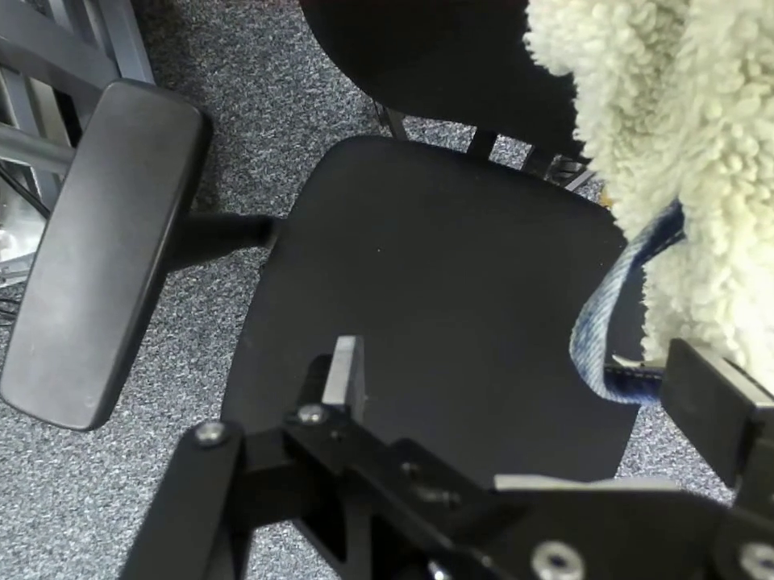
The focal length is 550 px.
How wide is the armrest seen at [132, 178] where the fingers would close on it?
Answer:
Around 3.3 inches across.
The armrest seen at [132, 178]: how long?
Answer:
9.3 inches end to end.
What's the camera depth reading for the armrest seen at [132, 178]?
Answer:
The depth is 14.4 inches.
